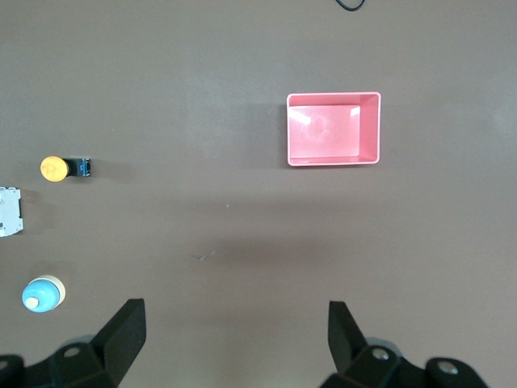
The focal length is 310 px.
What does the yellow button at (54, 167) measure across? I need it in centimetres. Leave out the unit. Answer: 4.0
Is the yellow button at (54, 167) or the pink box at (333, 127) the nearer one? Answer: yellow button
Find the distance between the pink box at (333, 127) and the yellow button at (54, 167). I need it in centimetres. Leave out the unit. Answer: 45.3
